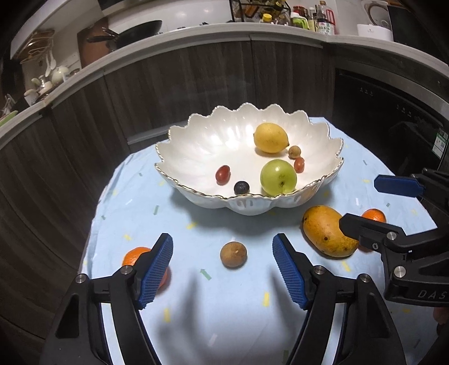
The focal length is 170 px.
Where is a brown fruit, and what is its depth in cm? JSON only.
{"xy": [233, 255], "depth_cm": 15.6}
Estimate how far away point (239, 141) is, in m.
0.339
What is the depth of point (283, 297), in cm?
13.3
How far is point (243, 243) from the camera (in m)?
0.186
